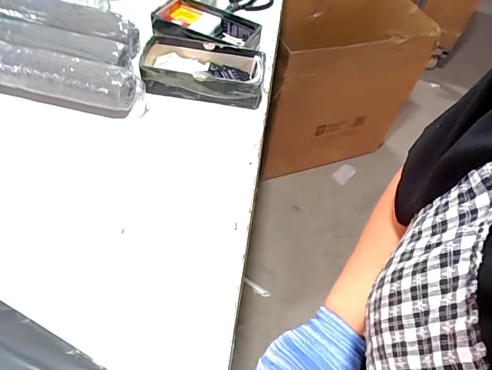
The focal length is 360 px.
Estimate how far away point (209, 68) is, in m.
0.672
